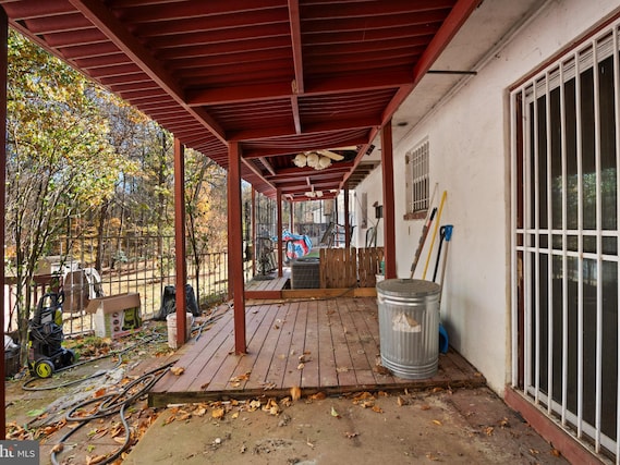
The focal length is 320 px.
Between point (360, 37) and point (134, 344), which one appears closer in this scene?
point (360, 37)

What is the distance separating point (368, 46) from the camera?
212cm

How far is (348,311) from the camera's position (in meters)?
4.93

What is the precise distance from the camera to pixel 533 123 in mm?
2275

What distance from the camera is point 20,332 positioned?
14.4 feet

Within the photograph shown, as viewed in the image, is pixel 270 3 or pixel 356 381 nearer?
pixel 270 3

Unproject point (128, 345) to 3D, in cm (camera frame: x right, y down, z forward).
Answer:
(-281, 175, 494)

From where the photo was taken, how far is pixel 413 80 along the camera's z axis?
2.40 meters

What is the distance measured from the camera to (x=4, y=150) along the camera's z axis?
1.57m

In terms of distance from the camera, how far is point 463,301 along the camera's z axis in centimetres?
315

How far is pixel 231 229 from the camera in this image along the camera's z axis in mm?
3641

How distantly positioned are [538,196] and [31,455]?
378cm

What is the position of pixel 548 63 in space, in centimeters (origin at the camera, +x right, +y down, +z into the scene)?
(155, -110, 206)

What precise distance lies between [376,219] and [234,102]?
234 inches

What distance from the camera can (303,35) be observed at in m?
1.95

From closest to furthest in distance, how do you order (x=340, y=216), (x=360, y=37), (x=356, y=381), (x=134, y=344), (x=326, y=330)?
1. (x=360, y=37)
2. (x=356, y=381)
3. (x=326, y=330)
4. (x=134, y=344)
5. (x=340, y=216)

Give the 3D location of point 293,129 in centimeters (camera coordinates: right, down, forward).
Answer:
(-18, -114, 349)

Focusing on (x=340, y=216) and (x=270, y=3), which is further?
(x=340, y=216)

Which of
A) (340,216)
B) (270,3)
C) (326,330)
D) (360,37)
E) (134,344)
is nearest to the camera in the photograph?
(270,3)

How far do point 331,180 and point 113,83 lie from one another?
6.63m

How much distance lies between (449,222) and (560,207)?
4.47 feet

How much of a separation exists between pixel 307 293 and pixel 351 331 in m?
2.27

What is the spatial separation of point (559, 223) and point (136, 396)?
12.1 feet
